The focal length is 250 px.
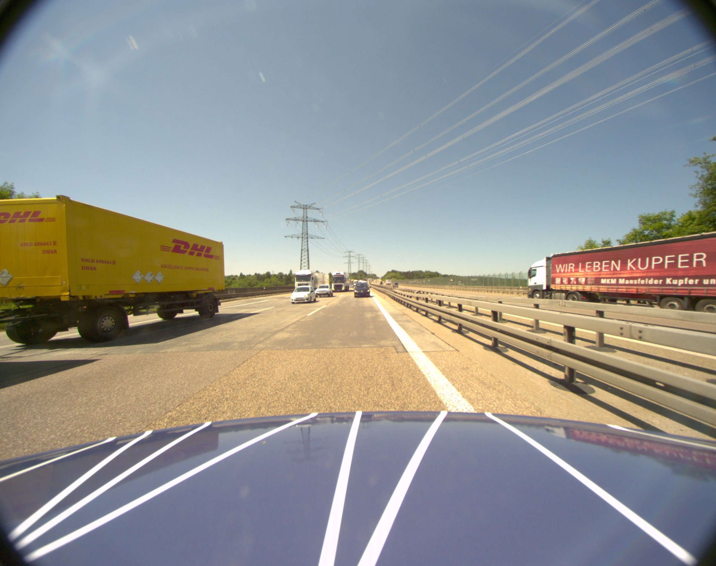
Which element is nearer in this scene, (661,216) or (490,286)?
(661,216)

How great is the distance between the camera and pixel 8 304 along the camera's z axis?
260 inches

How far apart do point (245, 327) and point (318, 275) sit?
30.6 m

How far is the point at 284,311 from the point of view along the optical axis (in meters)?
15.6

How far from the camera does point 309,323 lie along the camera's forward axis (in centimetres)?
1067

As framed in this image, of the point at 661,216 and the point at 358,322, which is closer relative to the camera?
the point at 358,322

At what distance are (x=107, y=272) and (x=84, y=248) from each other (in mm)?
890

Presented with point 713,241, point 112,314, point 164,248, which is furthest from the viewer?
point 713,241

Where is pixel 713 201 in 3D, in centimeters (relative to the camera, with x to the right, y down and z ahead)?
(2734, -651, 1944)

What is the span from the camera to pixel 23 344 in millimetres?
7230

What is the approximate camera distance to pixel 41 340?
7632 millimetres

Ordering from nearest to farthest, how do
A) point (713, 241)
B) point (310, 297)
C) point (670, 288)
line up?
point (713, 241)
point (670, 288)
point (310, 297)

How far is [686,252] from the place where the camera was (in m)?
12.0

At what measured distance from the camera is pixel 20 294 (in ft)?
21.5

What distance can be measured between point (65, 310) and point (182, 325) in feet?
14.1

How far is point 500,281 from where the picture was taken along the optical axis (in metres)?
45.1

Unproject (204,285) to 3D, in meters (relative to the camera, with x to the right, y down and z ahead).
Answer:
(-7.53, -0.03, 12.20)

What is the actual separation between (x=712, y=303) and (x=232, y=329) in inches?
815

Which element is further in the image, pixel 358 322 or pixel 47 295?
pixel 358 322

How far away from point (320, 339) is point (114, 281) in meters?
6.64

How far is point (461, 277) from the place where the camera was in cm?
6307

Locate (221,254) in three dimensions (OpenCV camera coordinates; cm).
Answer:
(-752, -171, 1371)

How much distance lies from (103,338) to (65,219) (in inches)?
134
